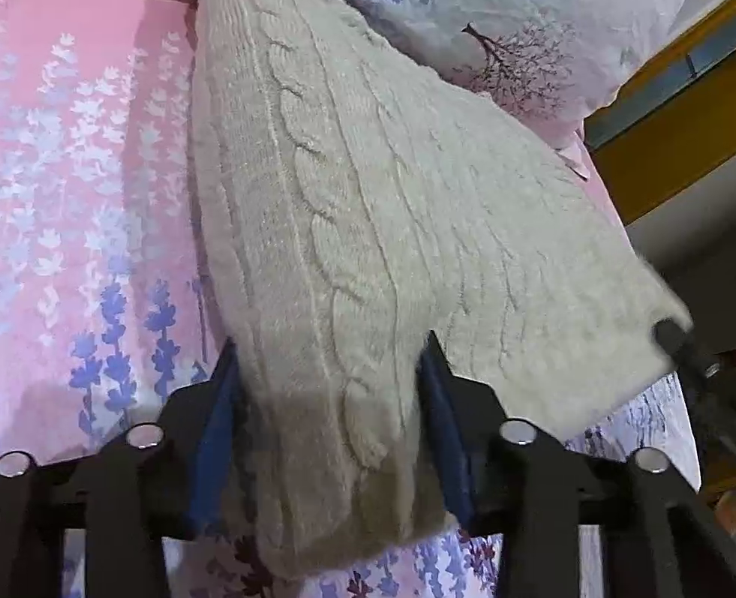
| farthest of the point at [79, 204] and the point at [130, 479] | The point at [79, 204]. |
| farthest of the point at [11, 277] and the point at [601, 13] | The point at [601, 13]. |
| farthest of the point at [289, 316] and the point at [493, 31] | The point at [493, 31]. |
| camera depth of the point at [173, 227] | 13.3 cm. |
